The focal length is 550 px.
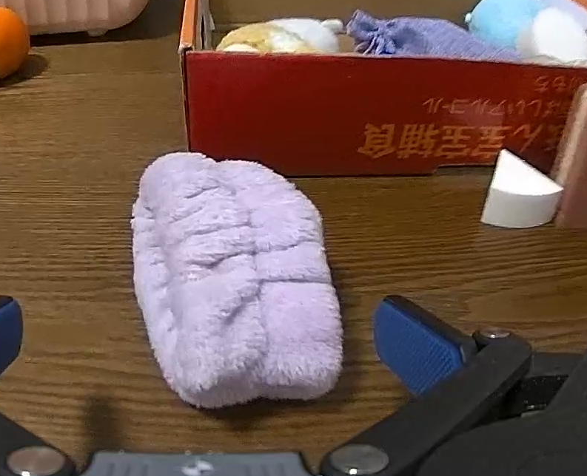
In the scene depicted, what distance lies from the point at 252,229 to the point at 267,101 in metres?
0.090

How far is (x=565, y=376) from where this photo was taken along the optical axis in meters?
0.093

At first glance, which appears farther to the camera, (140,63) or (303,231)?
(140,63)

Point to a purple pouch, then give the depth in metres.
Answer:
[411, 37], 0.378 metres

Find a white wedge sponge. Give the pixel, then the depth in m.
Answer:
[518, 192], 0.258 m

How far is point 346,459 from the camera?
0.066m

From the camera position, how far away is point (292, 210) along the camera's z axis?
0.632 ft

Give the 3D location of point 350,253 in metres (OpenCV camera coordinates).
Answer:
(0.026, 0.007, 0.248)

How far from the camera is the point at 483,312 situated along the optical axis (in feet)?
0.737

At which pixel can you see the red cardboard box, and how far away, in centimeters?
(351, 122), 26.8 centimeters

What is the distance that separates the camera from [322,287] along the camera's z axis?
0.178m

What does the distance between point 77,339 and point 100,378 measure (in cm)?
2.1

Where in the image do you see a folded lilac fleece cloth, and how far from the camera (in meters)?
(237, 284), 0.171 meters

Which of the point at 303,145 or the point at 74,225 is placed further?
the point at 303,145

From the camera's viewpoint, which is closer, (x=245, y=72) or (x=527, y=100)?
(x=245, y=72)

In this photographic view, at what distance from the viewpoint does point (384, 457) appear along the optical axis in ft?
0.222

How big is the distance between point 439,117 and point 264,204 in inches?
4.89

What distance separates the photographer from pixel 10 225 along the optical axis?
9.57 inches

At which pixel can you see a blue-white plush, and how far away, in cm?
(529, 26), 37.9 cm

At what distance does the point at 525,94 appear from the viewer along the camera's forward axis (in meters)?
0.268

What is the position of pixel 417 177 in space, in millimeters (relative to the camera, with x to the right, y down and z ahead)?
(68, -31, 297)

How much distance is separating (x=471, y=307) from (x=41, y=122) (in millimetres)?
272
